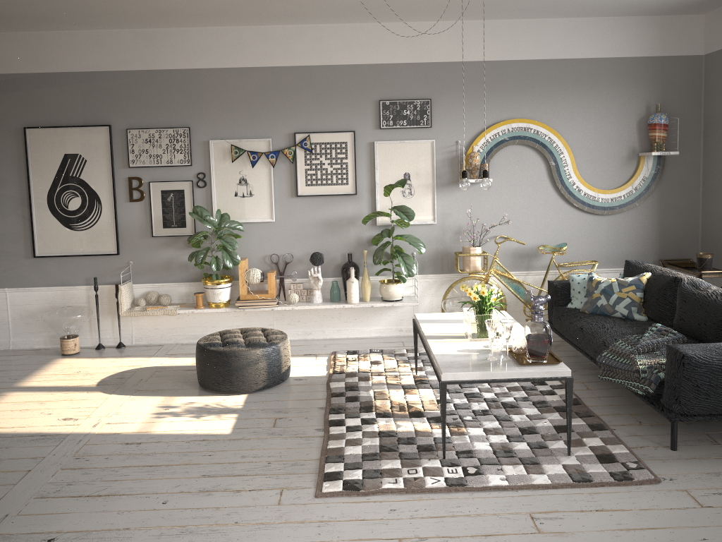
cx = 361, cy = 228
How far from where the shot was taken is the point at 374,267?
19.9 ft

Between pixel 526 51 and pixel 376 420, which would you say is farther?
pixel 526 51

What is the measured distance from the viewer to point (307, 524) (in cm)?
288

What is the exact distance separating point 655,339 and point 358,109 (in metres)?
3.28

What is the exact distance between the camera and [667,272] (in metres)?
4.78

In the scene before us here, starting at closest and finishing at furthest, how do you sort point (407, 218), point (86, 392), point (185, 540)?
point (185, 540) → point (86, 392) → point (407, 218)

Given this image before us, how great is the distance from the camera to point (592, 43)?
5917mm

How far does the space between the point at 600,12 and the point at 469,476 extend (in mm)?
4410

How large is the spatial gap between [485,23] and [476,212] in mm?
1786

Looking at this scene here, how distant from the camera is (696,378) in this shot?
11.1 ft

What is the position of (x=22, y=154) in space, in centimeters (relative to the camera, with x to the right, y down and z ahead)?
(-321, -69, 591)

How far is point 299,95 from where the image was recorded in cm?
591

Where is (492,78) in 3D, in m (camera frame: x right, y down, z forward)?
(1.25, -1.42, 5.93)

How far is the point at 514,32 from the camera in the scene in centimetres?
590

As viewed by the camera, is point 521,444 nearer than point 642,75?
Yes

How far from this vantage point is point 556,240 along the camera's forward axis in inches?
239

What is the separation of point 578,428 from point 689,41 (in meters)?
4.09

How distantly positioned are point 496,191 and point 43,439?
4.27 metres

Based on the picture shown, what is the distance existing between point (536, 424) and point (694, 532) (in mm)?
1202

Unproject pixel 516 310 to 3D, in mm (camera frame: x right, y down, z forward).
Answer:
(1529, 811, 6136)

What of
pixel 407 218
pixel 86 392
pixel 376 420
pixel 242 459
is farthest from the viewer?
pixel 407 218

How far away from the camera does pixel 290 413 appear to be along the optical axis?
4.23 m

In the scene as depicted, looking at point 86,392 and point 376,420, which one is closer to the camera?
point 376,420
